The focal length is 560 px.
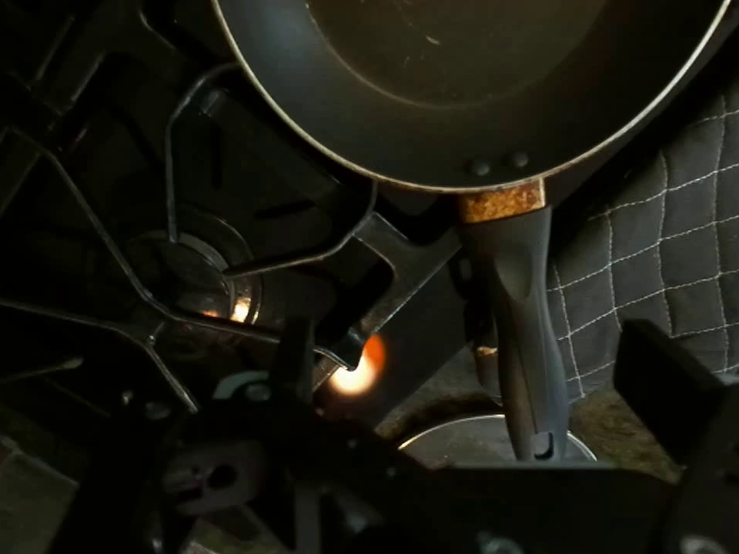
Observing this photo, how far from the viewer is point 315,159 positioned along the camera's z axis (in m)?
0.31

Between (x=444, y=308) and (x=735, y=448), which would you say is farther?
(x=444, y=308)

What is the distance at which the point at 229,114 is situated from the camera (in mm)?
287

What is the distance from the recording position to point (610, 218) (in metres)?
0.32

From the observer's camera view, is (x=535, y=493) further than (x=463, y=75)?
No

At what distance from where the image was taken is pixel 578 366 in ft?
1.18

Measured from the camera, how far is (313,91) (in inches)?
9.44

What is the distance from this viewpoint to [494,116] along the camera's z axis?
0.851ft

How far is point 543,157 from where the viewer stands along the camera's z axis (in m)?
0.24

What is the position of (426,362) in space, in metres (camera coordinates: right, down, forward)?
(0.039, 0.059, 0.389)

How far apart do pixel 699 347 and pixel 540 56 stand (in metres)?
0.23

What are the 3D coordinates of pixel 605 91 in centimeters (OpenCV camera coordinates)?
(10.0, -7.8, 24.2)

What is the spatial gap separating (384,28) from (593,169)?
0.511ft

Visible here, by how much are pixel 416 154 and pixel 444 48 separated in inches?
2.00

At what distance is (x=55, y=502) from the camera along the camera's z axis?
410 mm

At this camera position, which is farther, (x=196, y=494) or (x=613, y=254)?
(x=613, y=254)

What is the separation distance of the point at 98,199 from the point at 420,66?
20.2cm

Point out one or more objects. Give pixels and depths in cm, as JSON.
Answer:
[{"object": "frying pan", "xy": [475, 92], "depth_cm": 26.1}, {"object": "dark quilted cloth", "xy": [690, 215], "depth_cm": 33.4}]
